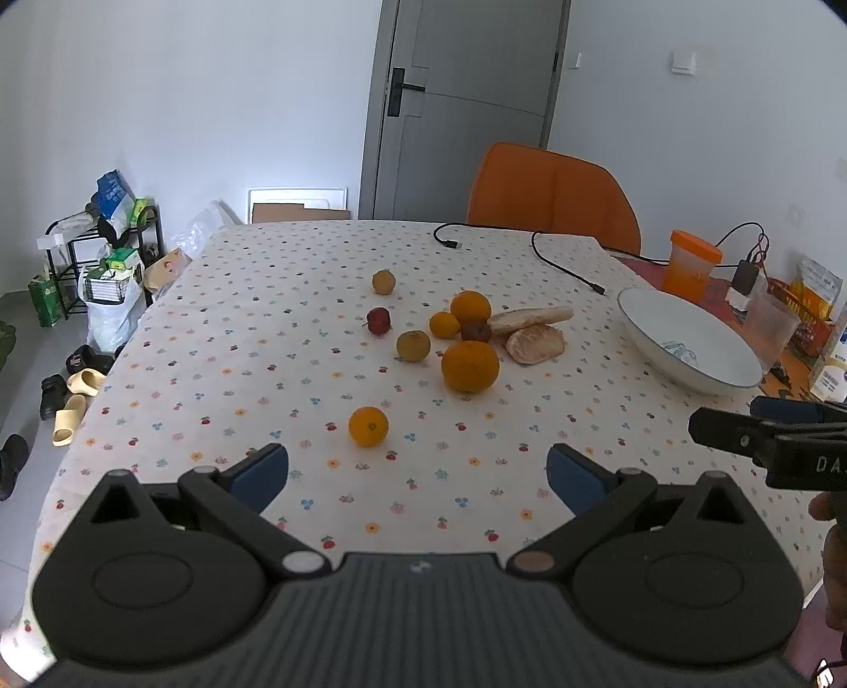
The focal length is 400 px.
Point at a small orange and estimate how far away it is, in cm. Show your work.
Position in the image: (369, 424)
Endpoints: (348, 427), (388, 427)
Span in pixels = 388 - 348 = 40 px
Real span ≈ 2.4 cm
Distance from the camera = focal length · real span / span in pixels = 400 · 2.4 / 40 = 24.0 cm
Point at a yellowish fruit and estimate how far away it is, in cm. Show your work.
Position in the image: (469, 364)
Endpoints: (441, 366), (499, 366)
Span in pixels = 499 - 441 = 58 px
Real span ≈ 4.3 cm
Distance from the camera = focal length · real span / span in pixels = 400 · 4.3 / 58 = 29.7 cm
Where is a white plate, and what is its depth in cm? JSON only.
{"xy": [681, 337], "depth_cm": 41.7}
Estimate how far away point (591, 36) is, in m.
1.164
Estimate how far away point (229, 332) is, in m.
0.321
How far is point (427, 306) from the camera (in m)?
0.402
